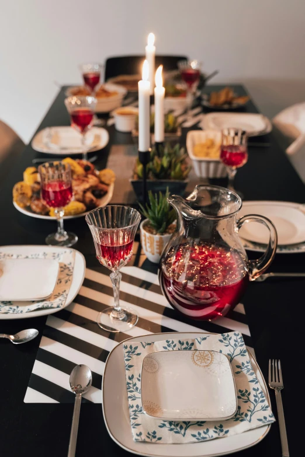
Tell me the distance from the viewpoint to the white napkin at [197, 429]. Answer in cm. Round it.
96 cm.
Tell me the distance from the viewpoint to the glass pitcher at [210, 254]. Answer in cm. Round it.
114 cm.
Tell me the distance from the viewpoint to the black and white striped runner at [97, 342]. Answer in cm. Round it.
112 cm.
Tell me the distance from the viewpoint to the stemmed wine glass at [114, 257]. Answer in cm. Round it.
115 cm.
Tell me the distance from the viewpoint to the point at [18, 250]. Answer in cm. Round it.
133 cm.
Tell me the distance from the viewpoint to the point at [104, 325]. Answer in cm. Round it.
116 cm.
